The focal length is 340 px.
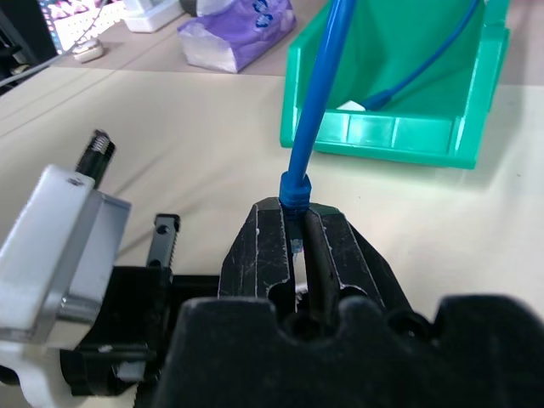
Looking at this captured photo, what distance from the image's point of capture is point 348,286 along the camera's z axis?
0.066 metres

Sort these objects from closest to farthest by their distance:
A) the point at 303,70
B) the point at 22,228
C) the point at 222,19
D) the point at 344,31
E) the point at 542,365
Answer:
the point at 542,365, the point at 344,31, the point at 22,228, the point at 303,70, the point at 222,19

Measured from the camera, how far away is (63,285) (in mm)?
90

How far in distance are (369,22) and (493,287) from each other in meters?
0.233

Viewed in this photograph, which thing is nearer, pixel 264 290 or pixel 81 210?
pixel 264 290

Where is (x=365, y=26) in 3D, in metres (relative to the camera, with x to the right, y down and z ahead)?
(0.087, -0.154, 0.290)

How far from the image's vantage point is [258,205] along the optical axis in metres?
0.095

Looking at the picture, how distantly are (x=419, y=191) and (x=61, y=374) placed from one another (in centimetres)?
21.1

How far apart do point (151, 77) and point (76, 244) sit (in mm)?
404

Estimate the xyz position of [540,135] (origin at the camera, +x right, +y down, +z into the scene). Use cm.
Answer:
(18.4, -4.6, 22.3)

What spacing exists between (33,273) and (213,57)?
354 mm

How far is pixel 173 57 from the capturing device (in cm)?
48.1

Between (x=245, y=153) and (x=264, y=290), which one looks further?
(x=245, y=153)

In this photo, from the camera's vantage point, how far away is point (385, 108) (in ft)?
0.930

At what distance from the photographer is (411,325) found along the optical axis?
0.065m

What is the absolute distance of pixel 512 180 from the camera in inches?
8.01

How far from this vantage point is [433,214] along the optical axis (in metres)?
0.204
